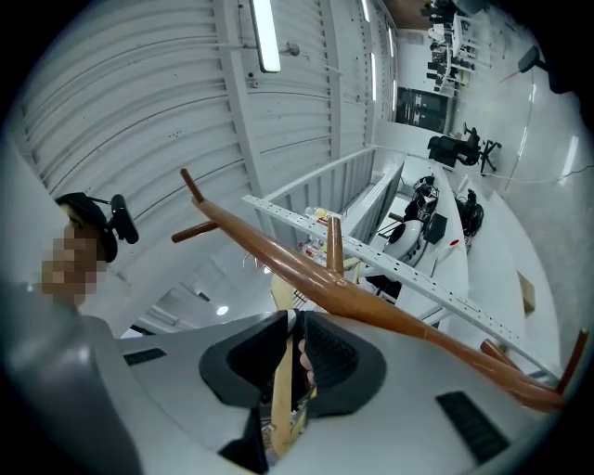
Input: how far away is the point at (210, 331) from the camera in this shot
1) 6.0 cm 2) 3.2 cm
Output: 1
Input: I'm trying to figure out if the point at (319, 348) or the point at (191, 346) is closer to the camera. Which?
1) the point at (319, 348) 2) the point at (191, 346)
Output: 2
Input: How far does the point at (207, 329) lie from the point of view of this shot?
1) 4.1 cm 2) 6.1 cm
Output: 2
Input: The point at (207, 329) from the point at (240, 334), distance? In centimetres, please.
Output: 2.0 cm
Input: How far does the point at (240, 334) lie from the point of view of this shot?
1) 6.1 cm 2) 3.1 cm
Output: 1
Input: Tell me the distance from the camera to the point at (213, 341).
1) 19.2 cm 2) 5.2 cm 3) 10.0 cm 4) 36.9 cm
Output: 2
